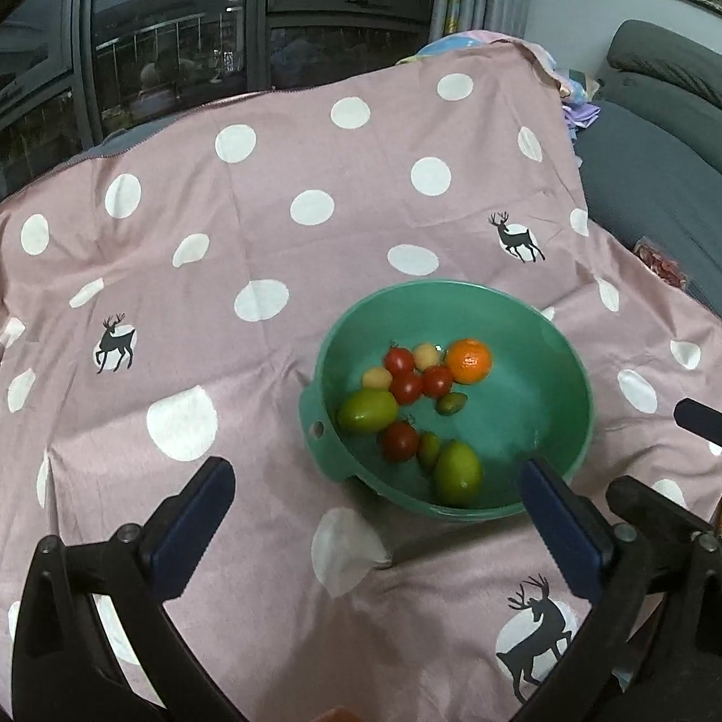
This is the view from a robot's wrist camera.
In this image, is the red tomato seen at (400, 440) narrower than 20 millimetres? nope
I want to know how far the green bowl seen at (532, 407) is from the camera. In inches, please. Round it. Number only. 11
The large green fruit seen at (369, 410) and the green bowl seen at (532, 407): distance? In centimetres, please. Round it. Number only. 15
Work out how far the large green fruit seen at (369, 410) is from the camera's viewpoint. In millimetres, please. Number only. 259
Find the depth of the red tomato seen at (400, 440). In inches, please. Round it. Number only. 10
